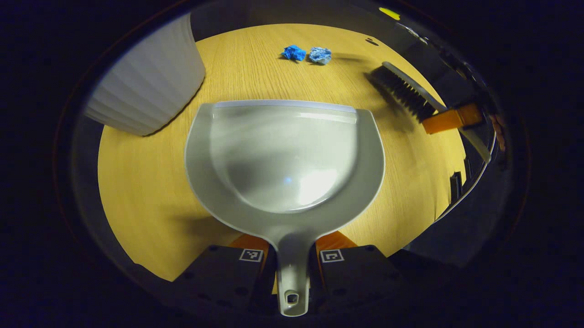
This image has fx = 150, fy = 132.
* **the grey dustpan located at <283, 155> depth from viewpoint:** 6.1 inches
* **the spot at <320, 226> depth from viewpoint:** 4.4 inches
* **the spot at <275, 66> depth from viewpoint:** 7.2 inches
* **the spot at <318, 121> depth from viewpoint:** 6.2 inches
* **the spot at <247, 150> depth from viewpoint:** 5.9 inches
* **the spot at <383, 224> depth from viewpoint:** 6.8 inches
